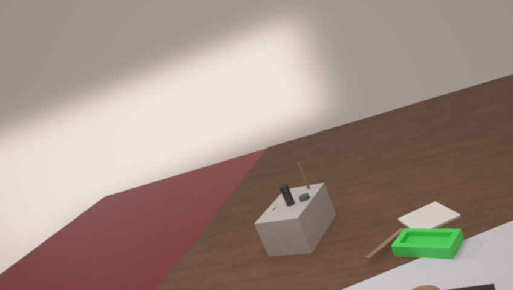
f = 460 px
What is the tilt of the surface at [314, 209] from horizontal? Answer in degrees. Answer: 90 degrees
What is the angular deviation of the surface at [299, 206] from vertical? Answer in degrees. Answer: 90 degrees
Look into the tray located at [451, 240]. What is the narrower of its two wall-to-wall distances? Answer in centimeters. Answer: 3.0 centimetres
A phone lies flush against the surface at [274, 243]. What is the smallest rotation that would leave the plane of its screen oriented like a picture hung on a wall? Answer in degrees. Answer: 0 degrees
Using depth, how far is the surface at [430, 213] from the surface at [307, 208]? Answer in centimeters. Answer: 19.7 centimetres
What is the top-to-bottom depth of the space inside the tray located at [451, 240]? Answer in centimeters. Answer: 0.8 centimetres
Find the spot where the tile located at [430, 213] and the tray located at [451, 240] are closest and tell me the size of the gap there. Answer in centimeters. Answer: 0.6 centimetres
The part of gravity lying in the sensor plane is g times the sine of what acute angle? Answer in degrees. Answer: 77 degrees
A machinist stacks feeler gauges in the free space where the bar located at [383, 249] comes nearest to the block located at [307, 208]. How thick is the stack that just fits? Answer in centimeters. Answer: 11.5 centimetres
